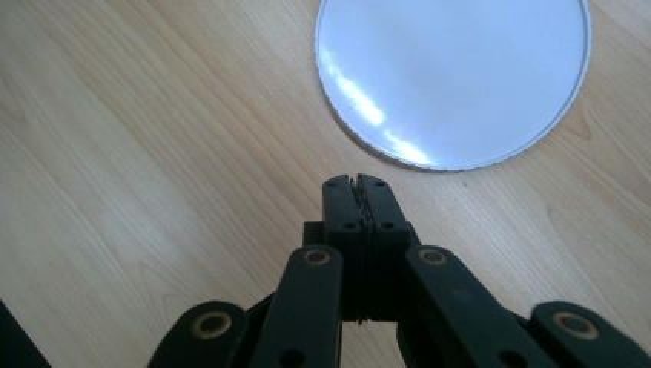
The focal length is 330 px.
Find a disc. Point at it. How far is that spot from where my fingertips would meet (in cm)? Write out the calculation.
Where the fingertips would meet: at (351, 209), depth ≈ 11.2 cm
Disc: at (453, 75), depth ≈ 21.1 cm
Ahead = object depth - fingertip depth = 21.1 - 11.2 = 9.9 cm
Right of the fingertips ≈ 7.3 cm
Down from the fingertips ≈ -7.8 cm
Total distance = √(ahead² + right² + down²) = √(9.9² + 7.3² + (-7.8)²) = 14.6 cm
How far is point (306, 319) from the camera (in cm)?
5.5
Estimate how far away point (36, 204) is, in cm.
24.4
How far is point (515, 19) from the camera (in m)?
0.21
